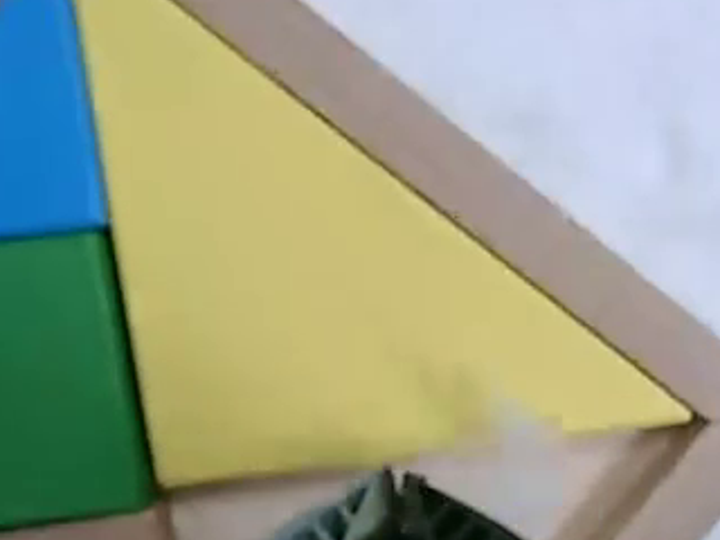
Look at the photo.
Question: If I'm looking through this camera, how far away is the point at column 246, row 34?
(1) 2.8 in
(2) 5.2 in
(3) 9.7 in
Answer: (2) 5.2 in

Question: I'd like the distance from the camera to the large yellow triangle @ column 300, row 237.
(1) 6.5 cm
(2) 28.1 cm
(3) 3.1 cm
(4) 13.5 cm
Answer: (4) 13.5 cm

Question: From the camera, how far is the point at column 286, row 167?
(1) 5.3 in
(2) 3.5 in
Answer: (1) 5.3 in

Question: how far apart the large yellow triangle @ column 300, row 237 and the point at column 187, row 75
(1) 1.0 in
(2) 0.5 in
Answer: (1) 1.0 in

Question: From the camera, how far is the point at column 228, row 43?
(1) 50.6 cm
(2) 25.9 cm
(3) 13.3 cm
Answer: (3) 13.3 cm

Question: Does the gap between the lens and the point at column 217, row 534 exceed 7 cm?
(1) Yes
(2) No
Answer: (1) Yes

